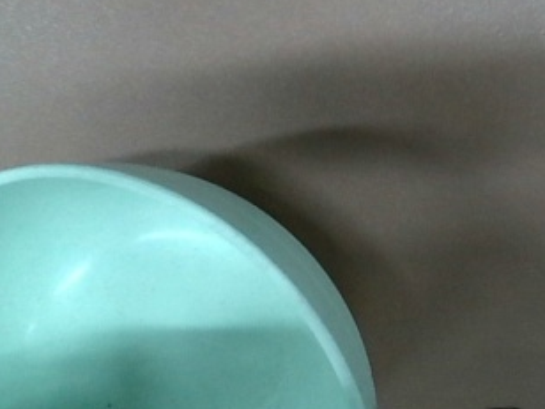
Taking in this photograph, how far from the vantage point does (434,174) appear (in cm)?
17.6

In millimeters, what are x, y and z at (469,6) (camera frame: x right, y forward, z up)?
(48, 162, 49)

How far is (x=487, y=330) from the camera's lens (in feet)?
0.599

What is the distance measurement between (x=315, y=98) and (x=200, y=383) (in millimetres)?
96

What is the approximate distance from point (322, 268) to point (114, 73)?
0.082m

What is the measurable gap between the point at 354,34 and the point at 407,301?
74mm

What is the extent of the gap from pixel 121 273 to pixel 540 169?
0.413ft

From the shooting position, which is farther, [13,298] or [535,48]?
[13,298]

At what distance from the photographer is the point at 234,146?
0.195 meters

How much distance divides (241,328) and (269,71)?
7.6 centimetres

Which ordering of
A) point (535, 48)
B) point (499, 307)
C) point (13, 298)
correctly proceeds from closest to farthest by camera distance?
1. point (535, 48)
2. point (499, 307)
3. point (13, 298)

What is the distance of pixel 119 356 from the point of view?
0.221m

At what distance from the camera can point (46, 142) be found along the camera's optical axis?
21.8 centimetres

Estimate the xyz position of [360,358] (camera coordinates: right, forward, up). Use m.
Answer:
(0.020, 0.159, -0.036)

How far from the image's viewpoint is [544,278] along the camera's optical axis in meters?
0.173

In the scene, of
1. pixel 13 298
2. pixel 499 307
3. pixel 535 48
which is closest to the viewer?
pixel 535 48

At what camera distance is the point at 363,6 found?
0.562ft

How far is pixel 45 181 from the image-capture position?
0.169 metres

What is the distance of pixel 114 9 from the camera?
197 mm

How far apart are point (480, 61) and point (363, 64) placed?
0.098 ft

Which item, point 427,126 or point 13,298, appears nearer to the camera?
point 427,126

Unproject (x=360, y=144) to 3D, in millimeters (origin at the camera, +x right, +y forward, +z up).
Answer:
(24, 182, 16)

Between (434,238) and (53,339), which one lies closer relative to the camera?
(434,238)
